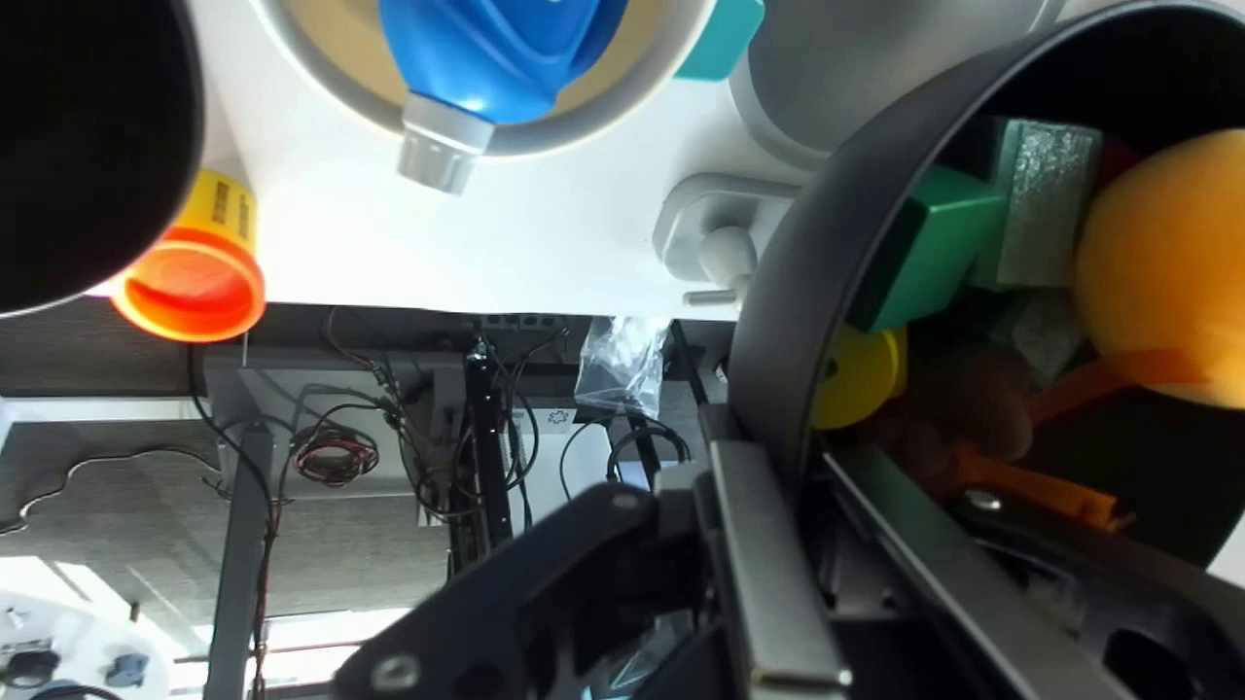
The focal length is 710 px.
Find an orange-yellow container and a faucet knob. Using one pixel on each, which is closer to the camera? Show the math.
Orange-yellow container: at (195, 272), depth ≈ 26.5 cm
Faucet knob: at (729, 255), depth ≈ 34.0 cm
Comparison: 26.5 < 34.0
Answer: orange-yellow container
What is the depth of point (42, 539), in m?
2.190
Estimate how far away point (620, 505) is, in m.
0.115
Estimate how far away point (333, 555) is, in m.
2.529
